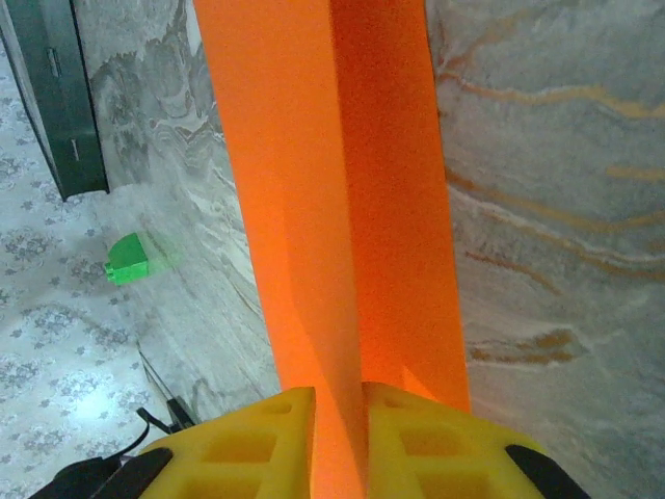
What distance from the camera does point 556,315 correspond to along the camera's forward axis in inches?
2.68

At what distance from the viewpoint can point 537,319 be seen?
0.234 ft

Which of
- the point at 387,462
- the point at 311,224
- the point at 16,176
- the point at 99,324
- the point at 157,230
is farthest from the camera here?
the point at 99,324

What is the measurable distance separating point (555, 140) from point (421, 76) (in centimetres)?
2.7

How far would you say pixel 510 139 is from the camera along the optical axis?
6.6cm

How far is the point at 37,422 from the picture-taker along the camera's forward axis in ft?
1.957

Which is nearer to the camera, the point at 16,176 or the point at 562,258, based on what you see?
the point at 562,258

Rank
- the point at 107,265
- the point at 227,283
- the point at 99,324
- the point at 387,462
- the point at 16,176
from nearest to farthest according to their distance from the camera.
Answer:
the point at 387,462 < the point at 227,283 < the point at 107,265 < the point at 16,176 < the point at 99,324

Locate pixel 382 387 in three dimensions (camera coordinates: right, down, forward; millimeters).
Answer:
(10, 29, 87)

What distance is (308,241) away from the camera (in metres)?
0.120

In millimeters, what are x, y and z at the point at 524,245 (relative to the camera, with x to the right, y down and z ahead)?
(33, -1, 69)

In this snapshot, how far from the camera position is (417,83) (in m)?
0.075

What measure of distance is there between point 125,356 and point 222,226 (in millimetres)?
590

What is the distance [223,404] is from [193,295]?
8.5cm

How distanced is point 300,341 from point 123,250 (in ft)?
0.914

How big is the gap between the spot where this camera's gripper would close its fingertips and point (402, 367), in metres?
0.018

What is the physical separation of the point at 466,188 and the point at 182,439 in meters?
0.067

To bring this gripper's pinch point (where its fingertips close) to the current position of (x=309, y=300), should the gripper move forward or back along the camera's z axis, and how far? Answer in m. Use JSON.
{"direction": "forward", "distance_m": 0.036}

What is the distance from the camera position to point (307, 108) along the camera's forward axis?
0.102m

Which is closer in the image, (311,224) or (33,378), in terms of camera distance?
(311,224)

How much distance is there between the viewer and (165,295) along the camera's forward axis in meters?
0.345

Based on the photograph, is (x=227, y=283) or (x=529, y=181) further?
(x=227, y=283)

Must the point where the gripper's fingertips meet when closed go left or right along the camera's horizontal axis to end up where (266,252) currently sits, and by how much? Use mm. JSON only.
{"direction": "left", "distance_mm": 26}

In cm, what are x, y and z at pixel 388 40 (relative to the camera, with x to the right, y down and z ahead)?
(1.0, -4.0, 7.6)

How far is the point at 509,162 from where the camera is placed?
67 mm

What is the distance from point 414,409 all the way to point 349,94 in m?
0.065

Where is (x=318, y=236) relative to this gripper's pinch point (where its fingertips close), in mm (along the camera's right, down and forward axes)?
(-5, -39, 20)
